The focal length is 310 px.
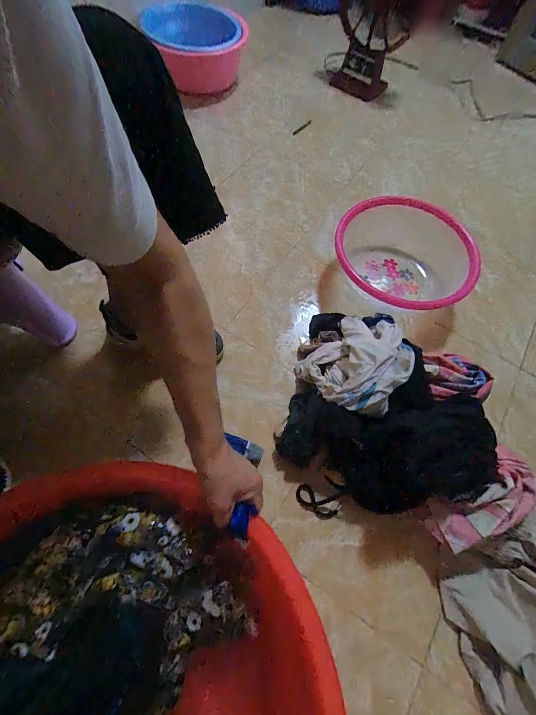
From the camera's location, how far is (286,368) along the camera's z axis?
2.193ft

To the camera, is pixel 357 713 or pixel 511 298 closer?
pixel 357 713

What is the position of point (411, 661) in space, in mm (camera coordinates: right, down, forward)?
(220, 465, 475)

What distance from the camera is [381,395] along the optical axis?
1.654 ft

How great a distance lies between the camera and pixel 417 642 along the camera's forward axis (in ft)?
1.589

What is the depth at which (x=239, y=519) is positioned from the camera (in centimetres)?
38.1

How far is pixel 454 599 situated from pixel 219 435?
1.591 feet

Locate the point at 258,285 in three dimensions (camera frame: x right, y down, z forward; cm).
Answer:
(-2.4, -17.4, 75.5)

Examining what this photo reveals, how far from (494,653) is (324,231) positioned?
34.99 inches

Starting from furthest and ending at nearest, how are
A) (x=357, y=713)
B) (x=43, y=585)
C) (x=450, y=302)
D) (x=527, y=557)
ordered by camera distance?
(x=450, y=302) → (x=527, y=557) → (x=357, y=713) → (x=43, y=585)

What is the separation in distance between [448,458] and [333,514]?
217 mm

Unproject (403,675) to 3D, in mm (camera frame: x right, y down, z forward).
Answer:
(204, 480, 468)

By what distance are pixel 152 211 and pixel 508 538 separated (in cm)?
68.8

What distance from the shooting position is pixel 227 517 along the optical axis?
0.383 metres

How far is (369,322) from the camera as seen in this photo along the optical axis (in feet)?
2.212

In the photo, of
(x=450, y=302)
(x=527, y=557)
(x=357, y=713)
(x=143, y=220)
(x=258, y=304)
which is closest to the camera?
(x=143, y=220)

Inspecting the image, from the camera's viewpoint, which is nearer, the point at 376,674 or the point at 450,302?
the point at 376,674

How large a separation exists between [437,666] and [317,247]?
84.0cm

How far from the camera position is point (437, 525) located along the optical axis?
0.504 metres

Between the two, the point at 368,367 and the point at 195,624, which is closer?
the point at 195,624

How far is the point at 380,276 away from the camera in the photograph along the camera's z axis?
781 mm

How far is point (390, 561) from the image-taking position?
1.741ft

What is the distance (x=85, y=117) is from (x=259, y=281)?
58.1 cm
